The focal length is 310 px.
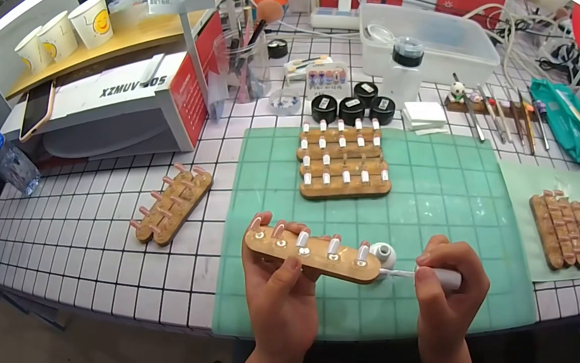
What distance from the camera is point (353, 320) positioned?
304 mm

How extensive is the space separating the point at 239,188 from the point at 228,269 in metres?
0.111

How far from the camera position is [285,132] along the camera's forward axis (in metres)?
0.464

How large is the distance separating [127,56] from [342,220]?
0.407m

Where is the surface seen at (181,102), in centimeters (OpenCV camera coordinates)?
(-15.0, -11.0, 40.0)

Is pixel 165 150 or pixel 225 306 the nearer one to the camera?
pixel 225 306

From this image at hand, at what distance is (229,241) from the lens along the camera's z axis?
37.1cm

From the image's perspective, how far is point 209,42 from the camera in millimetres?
468

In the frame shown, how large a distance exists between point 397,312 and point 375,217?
120 mm

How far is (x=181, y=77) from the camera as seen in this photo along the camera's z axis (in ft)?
1.286

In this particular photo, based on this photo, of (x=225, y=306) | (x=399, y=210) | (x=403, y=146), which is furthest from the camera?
(x=403, y=146)

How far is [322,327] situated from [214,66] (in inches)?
16.50

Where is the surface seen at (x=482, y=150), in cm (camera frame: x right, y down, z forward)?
(29.5, -5.9, 41.9)

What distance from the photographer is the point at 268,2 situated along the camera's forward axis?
16.06 inches

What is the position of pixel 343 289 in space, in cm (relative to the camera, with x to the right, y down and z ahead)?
(5.7, 11.9, 32.5)

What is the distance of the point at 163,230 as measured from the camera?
1.236 feet

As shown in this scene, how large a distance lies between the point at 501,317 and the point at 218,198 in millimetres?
389

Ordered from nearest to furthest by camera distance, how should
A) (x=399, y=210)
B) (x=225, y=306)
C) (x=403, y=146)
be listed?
(x=225, y=306) < (x=399, y=210) < (x=403, y=146)

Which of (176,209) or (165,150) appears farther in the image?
(165,150)

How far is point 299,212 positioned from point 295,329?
0.516 feet

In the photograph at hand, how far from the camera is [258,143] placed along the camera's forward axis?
456mm

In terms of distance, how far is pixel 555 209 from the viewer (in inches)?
12.48

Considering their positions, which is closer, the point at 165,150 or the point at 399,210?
the point at 399,210
